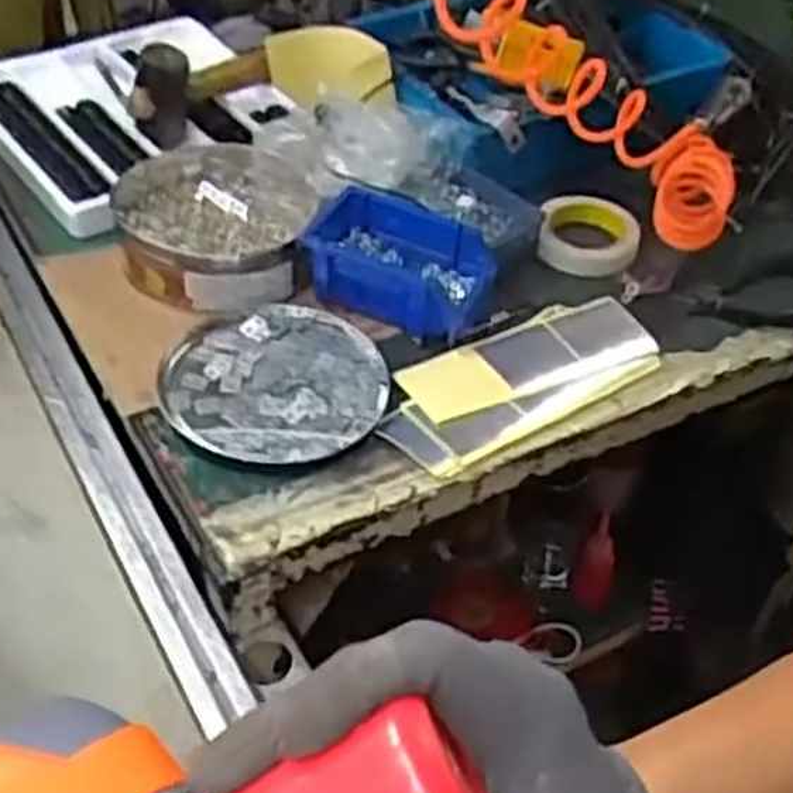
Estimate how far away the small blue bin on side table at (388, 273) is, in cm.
96.8
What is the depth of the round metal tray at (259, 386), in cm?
89.9
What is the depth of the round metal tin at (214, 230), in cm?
100.4
